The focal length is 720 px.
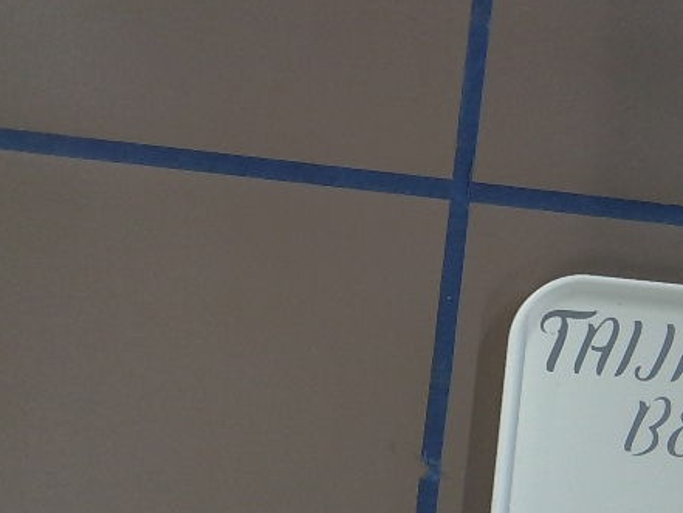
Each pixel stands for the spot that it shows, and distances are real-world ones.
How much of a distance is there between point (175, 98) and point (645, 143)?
22.6 centimetres

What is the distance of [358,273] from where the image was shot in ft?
1.134

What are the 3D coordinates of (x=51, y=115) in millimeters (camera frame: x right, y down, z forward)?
(-135, -66, 346)

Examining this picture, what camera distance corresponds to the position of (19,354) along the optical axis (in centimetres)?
34.4

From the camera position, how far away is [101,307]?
0.344m

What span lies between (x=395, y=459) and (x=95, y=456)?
14.3 centimetres

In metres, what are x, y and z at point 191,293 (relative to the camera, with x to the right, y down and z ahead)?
(-0.071, 0.018, 0.345)

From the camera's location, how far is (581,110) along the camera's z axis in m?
0.349

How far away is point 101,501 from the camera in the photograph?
0.342m

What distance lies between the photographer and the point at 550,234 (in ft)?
1.138

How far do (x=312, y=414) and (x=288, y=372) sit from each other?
2.3 cm

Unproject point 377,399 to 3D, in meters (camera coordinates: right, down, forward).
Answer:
(0.017, 0.069, 0.344)

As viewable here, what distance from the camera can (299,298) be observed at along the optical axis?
0.345m

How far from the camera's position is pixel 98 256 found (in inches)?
13.58

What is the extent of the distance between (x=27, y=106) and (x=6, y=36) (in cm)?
3.3

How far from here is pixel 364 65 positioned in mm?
348

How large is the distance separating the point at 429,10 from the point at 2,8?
0.655ft

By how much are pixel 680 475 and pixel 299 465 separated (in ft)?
0.613
